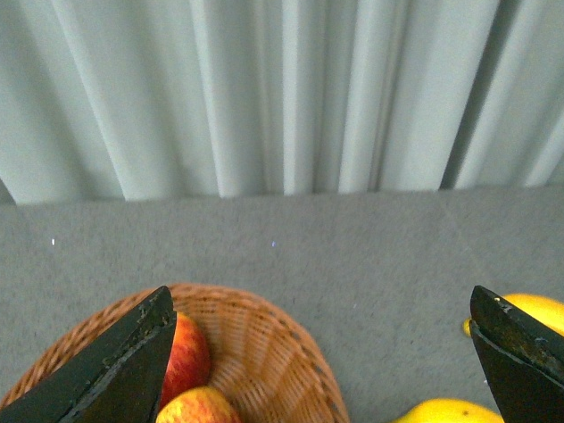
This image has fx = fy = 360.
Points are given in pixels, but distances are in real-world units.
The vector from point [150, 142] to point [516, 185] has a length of fifty-seven centimetres.
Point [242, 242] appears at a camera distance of forty-seven centimetres.
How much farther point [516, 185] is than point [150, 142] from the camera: eight centimetres.
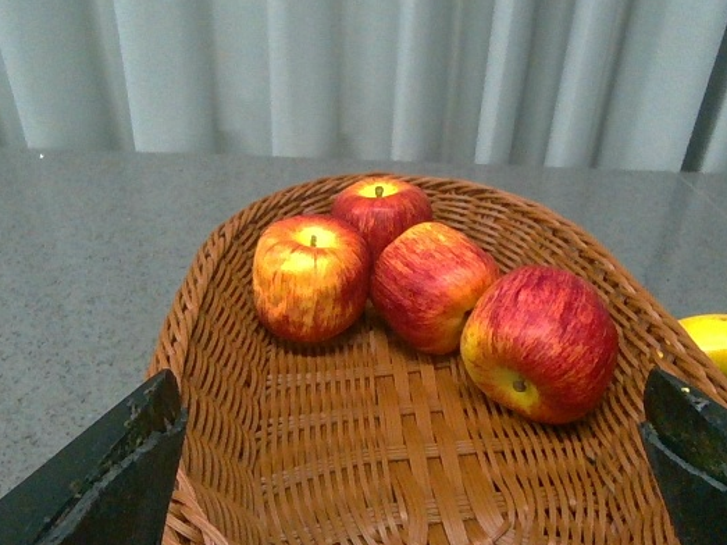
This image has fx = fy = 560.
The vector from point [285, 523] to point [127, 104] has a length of fifty-eight centimetres.
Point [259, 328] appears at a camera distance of thirty-two centimetres.
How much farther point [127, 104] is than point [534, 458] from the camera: thirty-nine centimetres.
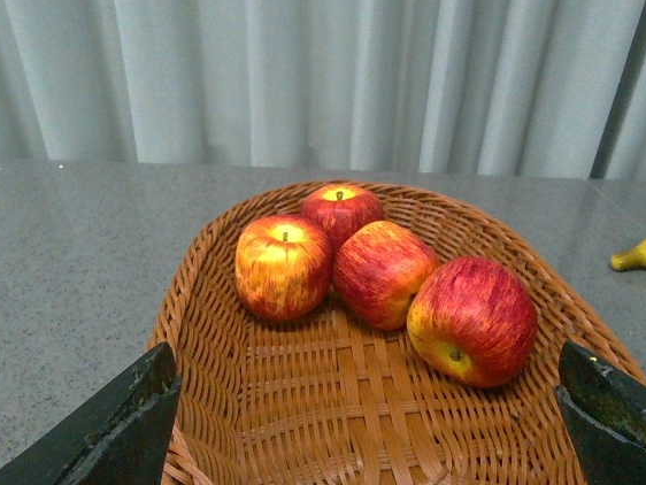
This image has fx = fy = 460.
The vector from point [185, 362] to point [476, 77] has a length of fifty-six centimetres.
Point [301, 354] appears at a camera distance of thirty centimetres.
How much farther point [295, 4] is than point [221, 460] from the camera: thirty-seven centimetres.
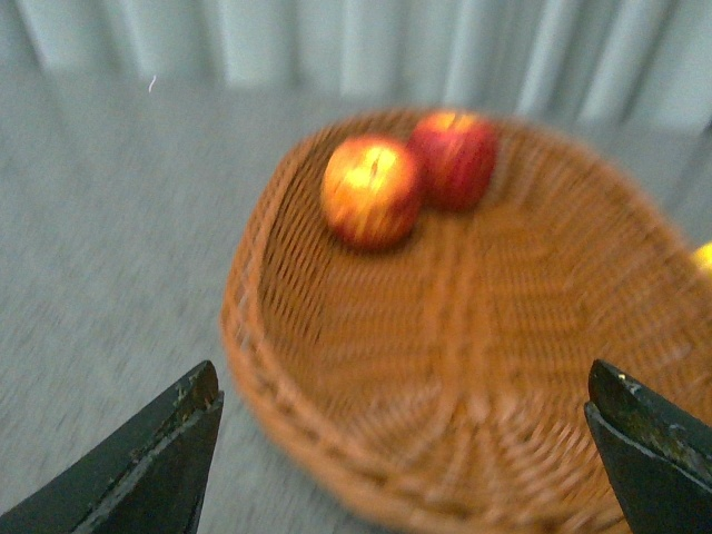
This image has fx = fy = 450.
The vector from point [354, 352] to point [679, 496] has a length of eighteen centimetres.
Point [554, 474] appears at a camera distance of nineteen centimetres.
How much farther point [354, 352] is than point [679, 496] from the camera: seventeen centimetres.
